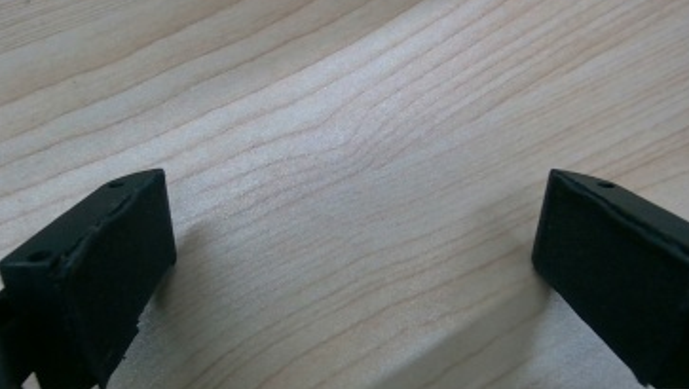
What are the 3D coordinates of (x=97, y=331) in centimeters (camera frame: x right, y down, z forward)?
(-3.8, 2.1, 6.1)

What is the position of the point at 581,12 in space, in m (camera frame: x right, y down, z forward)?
(0.077, -0.059, 0.137)

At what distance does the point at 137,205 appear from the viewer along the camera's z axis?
7.3 cm

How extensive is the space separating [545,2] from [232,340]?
14.0cm

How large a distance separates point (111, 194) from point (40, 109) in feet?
0.192

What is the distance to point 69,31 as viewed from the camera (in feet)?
0.393

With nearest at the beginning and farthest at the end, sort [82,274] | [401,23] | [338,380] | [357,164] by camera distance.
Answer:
[82,274], [338,380], [357,164], [401,23]

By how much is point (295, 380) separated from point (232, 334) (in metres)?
0.017

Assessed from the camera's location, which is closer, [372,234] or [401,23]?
[372,234]

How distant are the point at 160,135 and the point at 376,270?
0.220 ft

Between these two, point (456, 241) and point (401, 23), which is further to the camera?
point (401, 23)

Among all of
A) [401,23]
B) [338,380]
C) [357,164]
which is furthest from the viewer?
[401,23]

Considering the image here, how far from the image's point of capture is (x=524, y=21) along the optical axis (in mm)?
134

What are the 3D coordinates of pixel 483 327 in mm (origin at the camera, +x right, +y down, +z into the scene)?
(31, 30, 94)

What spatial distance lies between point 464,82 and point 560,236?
0.057m

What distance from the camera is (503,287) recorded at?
3.88 inches

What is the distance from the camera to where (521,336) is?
94 millimetres

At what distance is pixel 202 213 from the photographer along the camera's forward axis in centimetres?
10.0

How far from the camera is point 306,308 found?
0.093m

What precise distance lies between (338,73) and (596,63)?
0.079 m

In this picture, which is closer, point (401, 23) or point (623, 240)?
point (623, 240)

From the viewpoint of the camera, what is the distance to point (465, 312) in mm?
96

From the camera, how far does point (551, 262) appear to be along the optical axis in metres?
0.087
